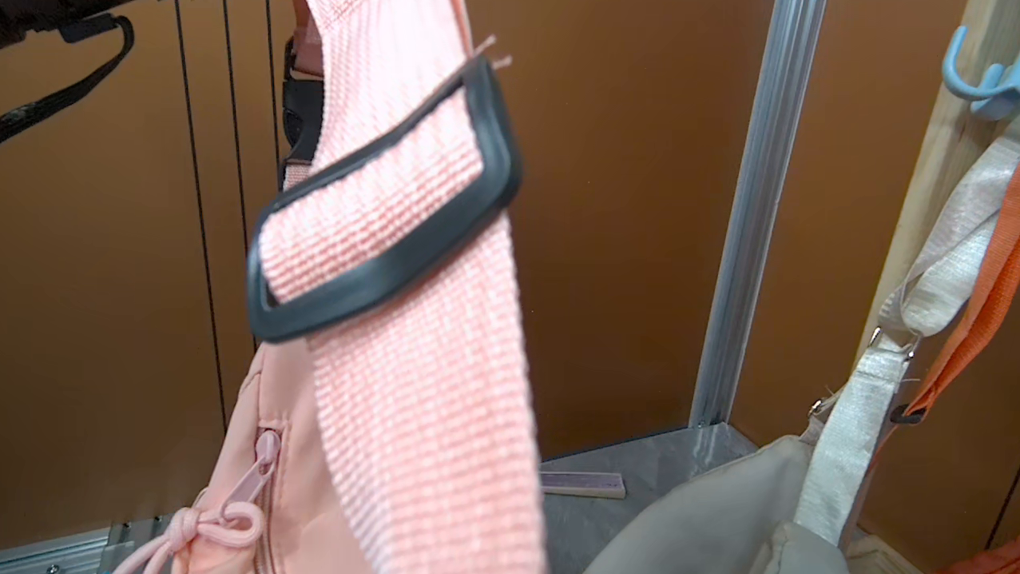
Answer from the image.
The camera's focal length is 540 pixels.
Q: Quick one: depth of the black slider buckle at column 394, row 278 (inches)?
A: Its depth is about 2.7 inches.
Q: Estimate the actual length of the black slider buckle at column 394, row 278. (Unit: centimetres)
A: Estimated 4.5 centimetres.
